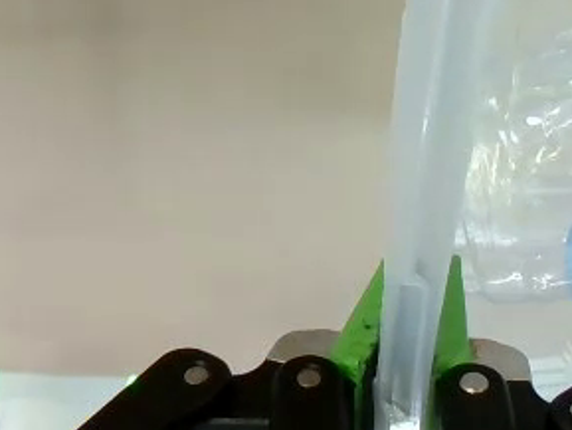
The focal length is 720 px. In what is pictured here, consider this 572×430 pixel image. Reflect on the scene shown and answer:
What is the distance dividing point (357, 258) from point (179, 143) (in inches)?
4.84

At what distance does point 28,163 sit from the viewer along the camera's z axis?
0.36 meters

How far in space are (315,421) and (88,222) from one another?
0.31m

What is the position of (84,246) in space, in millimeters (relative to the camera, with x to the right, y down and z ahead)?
(-116, 20, 404)

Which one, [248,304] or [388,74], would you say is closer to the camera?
[388,74]

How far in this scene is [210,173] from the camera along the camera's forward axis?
36.5 centimetres

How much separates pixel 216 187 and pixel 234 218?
24 millimetres

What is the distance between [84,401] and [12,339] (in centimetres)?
16.1

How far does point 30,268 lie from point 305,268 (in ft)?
0.54

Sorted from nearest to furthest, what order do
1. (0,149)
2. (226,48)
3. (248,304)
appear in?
(226,48) < (0,149) < (248,304)

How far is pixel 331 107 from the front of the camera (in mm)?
337

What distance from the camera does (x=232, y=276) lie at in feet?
1.37

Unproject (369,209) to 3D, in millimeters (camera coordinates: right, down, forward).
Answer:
(44, -3, 381)

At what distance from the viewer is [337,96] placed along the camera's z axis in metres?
0.33

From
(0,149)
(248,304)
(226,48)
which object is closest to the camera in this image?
(226,48)

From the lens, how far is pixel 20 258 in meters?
0.41

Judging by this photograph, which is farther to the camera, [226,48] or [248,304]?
[248,304]

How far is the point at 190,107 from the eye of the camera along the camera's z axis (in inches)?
13.31

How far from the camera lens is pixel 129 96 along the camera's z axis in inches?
13.11

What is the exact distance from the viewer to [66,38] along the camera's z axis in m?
0.31

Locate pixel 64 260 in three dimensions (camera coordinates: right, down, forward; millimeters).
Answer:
(-131, 29, 412)

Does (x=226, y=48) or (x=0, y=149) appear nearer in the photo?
(x=226, y=48)

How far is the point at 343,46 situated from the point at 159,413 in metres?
0.24
